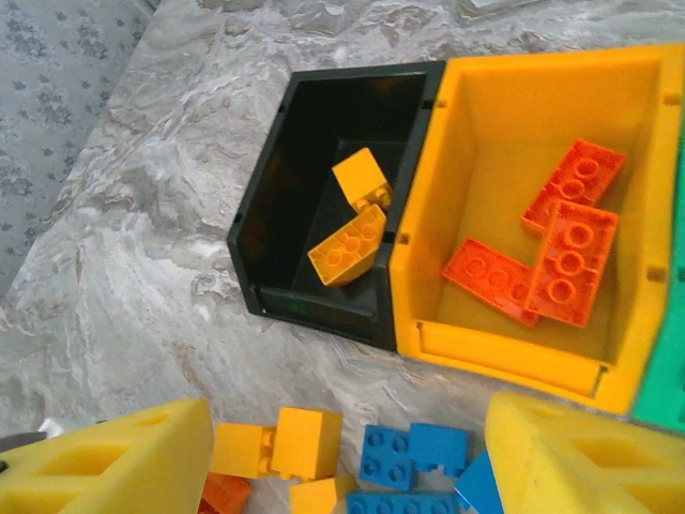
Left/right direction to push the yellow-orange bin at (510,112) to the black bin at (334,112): left.
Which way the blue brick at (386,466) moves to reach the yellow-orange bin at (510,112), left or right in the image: right.
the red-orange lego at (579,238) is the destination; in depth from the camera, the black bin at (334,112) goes closer
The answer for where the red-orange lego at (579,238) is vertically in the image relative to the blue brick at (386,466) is up.
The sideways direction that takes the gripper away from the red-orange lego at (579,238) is left.
